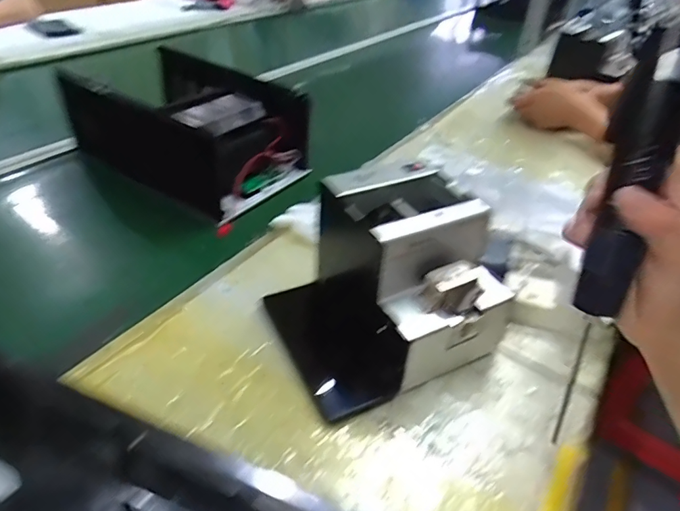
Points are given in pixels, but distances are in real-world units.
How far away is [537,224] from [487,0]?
149.8 cm

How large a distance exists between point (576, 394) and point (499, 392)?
0.07 m

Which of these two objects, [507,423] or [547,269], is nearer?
[507,423]

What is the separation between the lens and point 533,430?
1.385 ft

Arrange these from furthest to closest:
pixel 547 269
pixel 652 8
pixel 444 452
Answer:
pixel 652 8 > pixel 547 269 > pixel 444 452

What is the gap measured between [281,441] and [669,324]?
305 millimetres

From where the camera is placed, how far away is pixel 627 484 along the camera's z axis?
42.64 inches

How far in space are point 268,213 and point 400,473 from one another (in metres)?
1.50

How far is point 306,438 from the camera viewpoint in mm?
400

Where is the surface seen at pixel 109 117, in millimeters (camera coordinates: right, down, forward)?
(-322, -192, 655)

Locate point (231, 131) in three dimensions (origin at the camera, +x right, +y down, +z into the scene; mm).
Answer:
(-160, -183, 694)

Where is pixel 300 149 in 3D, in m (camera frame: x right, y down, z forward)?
(-0.064, -0.170, 0.753)

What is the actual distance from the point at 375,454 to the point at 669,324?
240 millimetres

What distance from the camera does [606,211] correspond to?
32.0 cm

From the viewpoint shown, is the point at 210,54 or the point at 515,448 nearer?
the point at 515,448

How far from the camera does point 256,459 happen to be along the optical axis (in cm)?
38.1

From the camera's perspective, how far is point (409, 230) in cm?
42.2

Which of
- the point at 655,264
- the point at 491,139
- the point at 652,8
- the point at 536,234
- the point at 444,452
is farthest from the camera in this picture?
the point at 652,8

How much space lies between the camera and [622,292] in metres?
0.33

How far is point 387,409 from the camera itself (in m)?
0.43

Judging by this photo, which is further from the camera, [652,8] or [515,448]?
[652,8]

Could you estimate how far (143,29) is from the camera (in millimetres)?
1445

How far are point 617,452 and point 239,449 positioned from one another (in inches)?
42.84
